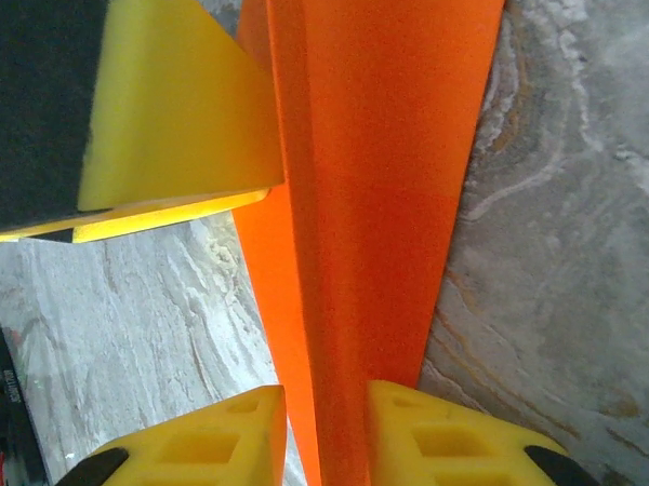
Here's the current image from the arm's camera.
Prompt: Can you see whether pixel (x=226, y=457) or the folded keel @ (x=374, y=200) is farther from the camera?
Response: the folded keel @ (x=374, y=200)

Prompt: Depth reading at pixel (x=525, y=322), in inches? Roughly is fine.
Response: 3 in

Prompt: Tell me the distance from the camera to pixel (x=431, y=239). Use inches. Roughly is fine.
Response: 4 in

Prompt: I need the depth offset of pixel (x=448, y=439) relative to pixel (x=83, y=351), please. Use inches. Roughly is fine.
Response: -7 in

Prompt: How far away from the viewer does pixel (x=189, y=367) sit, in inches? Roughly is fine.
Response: 6 in

